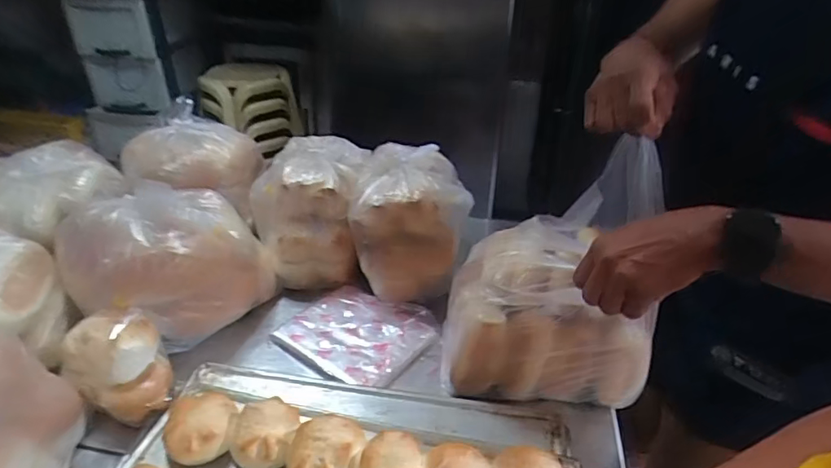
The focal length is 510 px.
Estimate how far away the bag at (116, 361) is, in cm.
59.8
